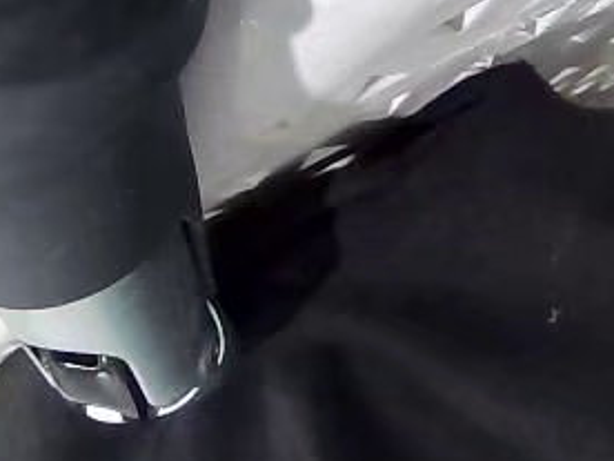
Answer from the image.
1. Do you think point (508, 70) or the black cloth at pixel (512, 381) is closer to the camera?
black cloth at pixel (512, 381)
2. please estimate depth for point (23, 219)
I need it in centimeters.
6.7
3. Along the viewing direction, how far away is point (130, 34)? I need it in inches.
2.3
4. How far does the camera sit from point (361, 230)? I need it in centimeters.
11.8
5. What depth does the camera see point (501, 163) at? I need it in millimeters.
117
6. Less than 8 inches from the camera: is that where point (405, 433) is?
Yes.
